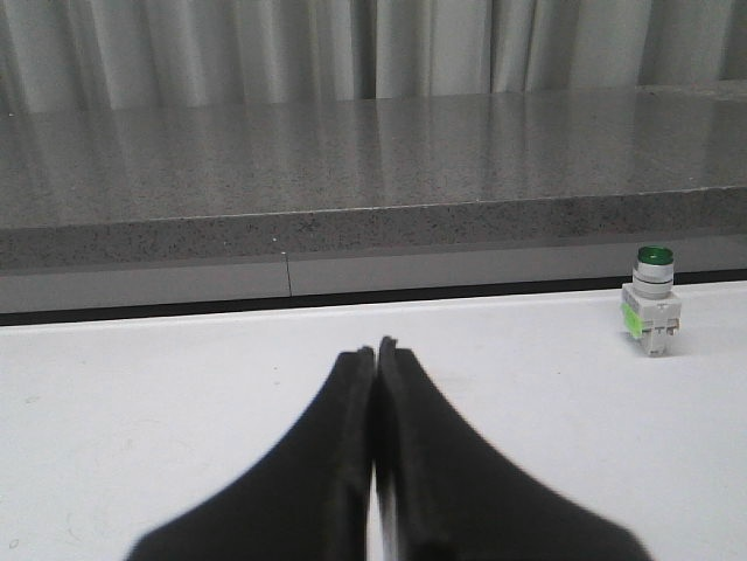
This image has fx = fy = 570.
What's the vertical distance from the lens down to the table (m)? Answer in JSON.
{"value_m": 0.263}
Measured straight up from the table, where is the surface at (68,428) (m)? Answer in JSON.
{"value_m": 0.000}
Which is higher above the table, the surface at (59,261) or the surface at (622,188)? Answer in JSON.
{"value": "surface at (622,188)"}
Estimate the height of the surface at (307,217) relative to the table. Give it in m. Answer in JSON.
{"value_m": 0.090}
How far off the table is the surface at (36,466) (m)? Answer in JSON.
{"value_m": 0.000}
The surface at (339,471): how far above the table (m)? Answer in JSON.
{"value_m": 0.207}
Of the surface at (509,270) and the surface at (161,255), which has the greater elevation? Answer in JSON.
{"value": "surface at (161,255)"}
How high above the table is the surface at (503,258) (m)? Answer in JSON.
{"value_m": 0.036}
